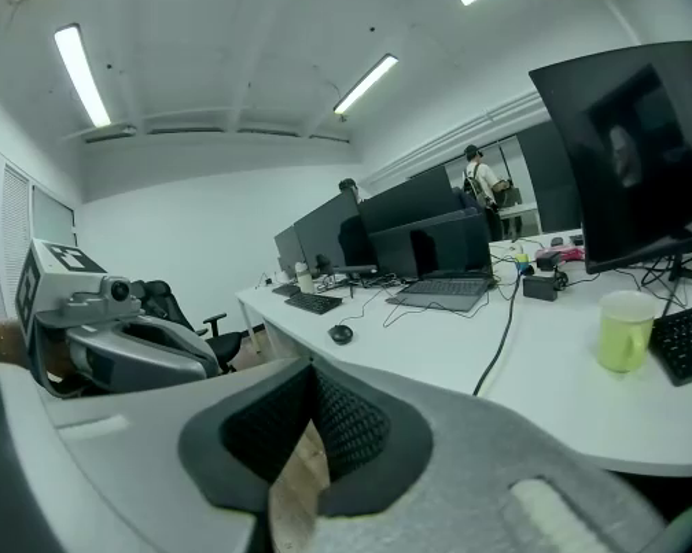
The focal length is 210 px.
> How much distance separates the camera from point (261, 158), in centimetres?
298.7 cm
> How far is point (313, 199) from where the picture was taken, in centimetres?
351.7 cm
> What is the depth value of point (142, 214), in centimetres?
187.2 cm
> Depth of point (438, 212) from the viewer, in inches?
36.8 in
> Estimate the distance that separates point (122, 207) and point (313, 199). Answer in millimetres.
3015 mm
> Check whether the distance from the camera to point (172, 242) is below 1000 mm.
nope
